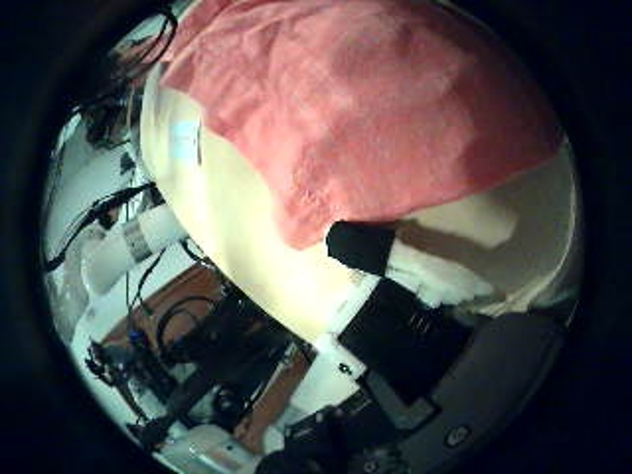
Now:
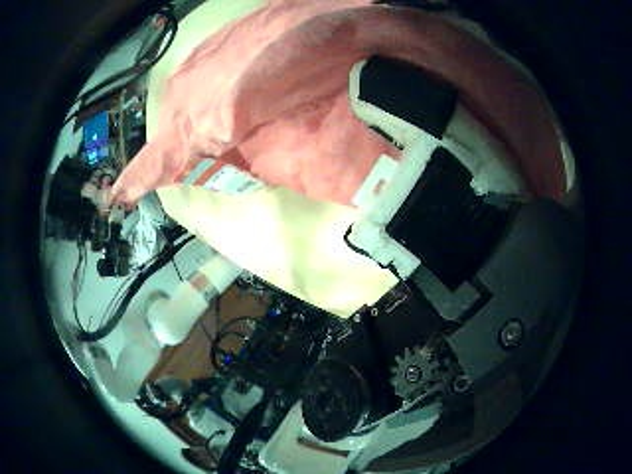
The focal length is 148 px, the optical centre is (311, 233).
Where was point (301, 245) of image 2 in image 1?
[208, 155]
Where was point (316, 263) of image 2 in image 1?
[229, 198]
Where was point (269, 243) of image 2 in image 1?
[184, 167]
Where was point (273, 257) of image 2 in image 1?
[190, 195]
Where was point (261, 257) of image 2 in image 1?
[183, 199]
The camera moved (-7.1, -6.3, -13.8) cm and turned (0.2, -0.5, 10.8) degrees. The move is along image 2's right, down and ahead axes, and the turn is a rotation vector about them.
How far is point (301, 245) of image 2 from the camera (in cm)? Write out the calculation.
In image 1: (208, 155)
Lens distortion: too large to triangulate
Depth: about 23.0 cm
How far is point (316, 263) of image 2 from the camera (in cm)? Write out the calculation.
In image 1: (229, 198)
Lens distortion: too large to triangulate
Depth: about 23.6 cm
